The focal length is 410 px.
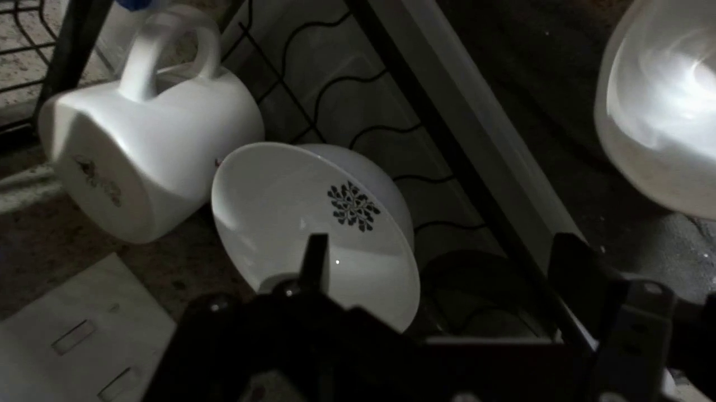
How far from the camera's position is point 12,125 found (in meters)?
0.280

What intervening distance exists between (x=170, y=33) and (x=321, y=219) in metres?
0.153

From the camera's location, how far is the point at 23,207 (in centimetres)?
29.6

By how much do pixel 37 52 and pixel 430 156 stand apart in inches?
12.42

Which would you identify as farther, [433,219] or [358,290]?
[358,290]

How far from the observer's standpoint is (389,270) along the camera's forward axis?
29.0 cm

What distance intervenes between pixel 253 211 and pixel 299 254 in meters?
0.050

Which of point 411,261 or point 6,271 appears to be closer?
point 411,261

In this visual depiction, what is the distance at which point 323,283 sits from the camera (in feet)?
0.446

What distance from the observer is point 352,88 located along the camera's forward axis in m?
0.249

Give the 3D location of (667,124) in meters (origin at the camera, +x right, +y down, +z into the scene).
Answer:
(0.158, -0.040, 0.213)

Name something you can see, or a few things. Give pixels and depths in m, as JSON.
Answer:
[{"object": "black bowl", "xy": [467, 270], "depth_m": 0.277}, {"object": "rack", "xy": [414, 95], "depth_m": 0.210}, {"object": "white bowl", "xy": [291, 212], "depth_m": 0.294}, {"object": "tipped cup", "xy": [184, 134], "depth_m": 0.236}]

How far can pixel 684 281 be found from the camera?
0.262 metres

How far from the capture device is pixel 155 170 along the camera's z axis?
0.220 metres

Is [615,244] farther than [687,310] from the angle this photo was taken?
Yes

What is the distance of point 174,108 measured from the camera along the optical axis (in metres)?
0.236

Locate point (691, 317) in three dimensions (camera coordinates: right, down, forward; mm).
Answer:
(89, 31, 111)

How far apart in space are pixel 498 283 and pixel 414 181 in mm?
86
